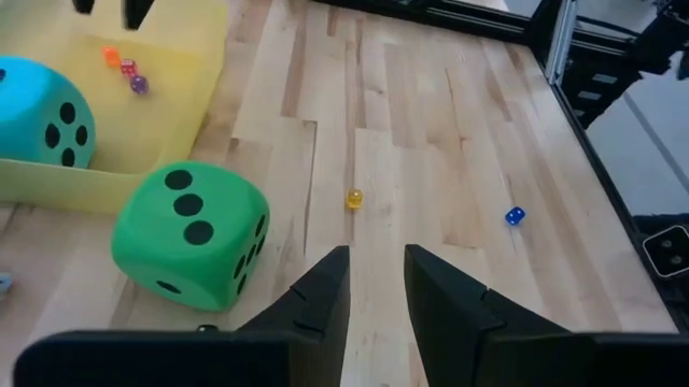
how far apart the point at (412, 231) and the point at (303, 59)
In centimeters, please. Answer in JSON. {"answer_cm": 27.6}
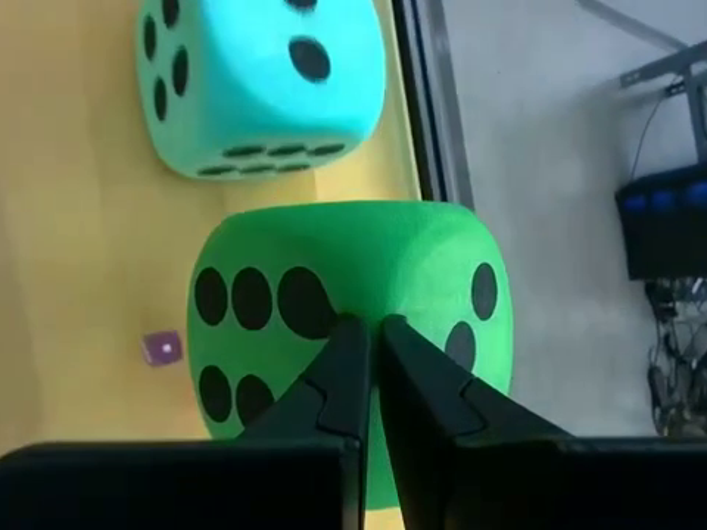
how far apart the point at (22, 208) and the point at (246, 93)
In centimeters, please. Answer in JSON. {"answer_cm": 10.3}
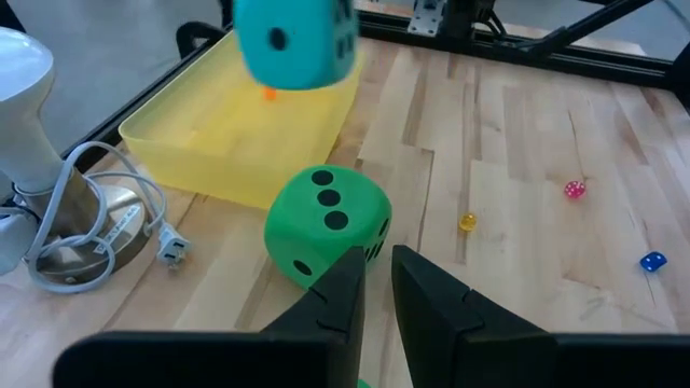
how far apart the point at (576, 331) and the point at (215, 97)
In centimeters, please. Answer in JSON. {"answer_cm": 46.2}
